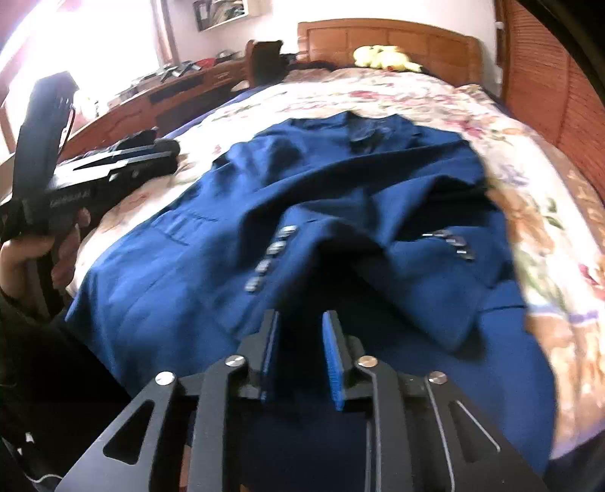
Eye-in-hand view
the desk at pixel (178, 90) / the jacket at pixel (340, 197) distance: 151.0 cm
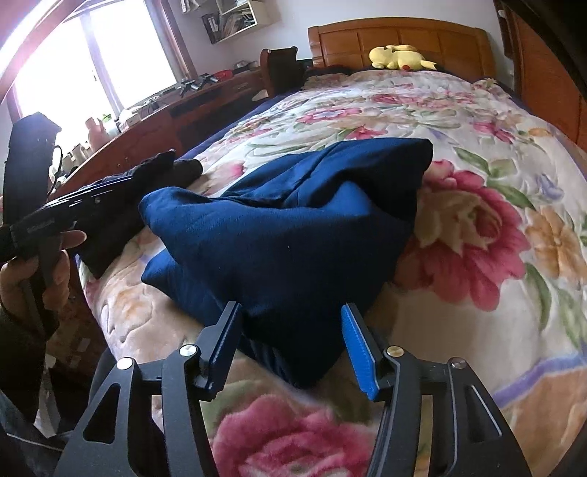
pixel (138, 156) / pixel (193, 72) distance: 102.6 cm
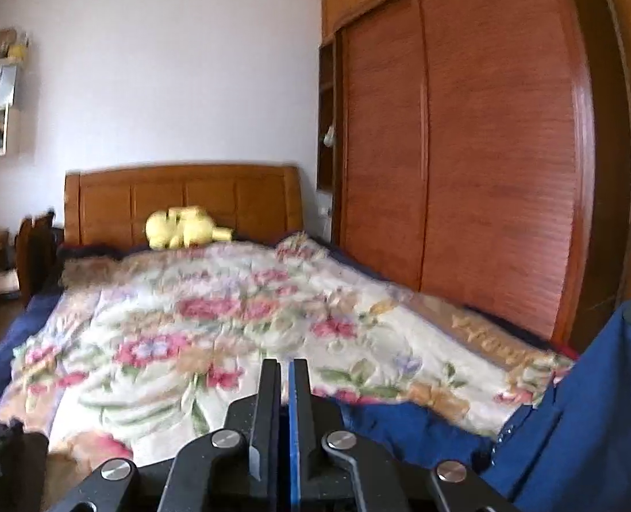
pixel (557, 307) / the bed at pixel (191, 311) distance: 108.8 cm
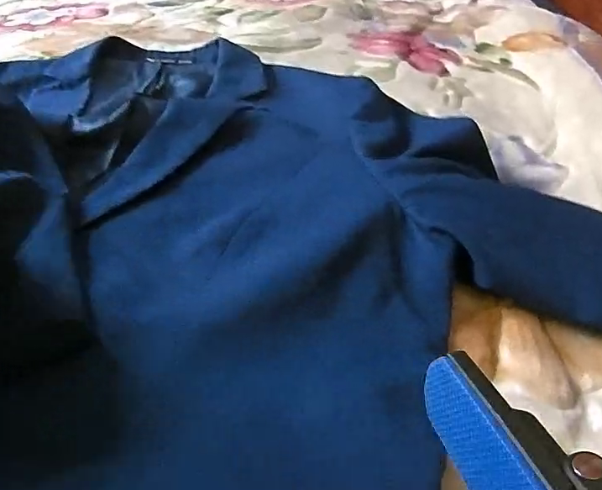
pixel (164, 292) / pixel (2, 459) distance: 11.4 cm
